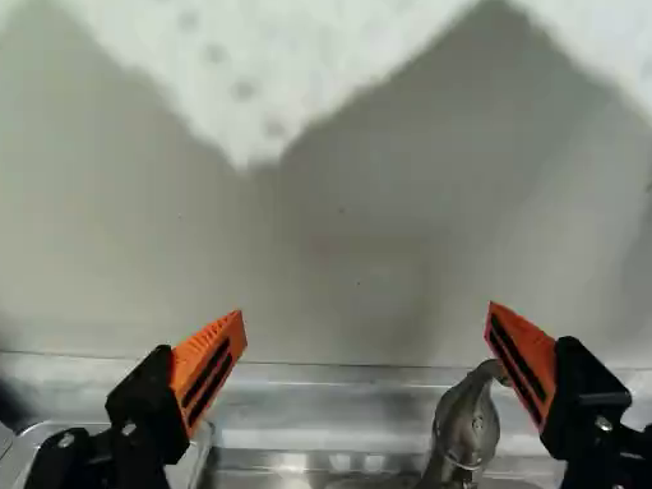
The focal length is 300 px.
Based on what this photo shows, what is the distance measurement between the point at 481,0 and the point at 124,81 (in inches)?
9.03

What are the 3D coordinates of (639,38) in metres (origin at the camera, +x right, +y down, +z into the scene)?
(0.192, -0.127, 0.159)

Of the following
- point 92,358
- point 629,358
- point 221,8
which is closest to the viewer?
point 221,8

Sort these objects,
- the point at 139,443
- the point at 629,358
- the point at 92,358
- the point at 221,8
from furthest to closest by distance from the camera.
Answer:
1. the point at 92,358
2. the point at 629,358
3. the point at 221,8
4. the point at 139,443

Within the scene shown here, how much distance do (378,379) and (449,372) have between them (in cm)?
8.5

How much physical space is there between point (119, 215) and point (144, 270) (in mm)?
58

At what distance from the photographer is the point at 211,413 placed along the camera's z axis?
38.2 cm

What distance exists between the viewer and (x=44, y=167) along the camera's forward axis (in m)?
0.26

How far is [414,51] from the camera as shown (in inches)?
7.14

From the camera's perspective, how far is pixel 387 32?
17.8 cm

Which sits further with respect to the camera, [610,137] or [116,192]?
[116,192]

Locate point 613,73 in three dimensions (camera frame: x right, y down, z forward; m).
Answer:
(0.183, -0.110, 0.170)

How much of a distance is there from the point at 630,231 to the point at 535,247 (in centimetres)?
7.9

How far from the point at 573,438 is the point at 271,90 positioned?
0.23 meters

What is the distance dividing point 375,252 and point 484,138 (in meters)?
0.12

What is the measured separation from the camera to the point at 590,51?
0.17 m

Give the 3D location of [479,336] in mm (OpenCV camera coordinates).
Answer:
(166, 100, 312)

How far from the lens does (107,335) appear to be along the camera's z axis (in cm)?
36.9

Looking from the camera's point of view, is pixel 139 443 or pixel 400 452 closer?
pixel 139 443

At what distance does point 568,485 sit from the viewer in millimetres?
78

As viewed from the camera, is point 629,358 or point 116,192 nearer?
point 116,192

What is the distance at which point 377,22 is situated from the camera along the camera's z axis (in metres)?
0.18

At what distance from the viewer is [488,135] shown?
0.661ft
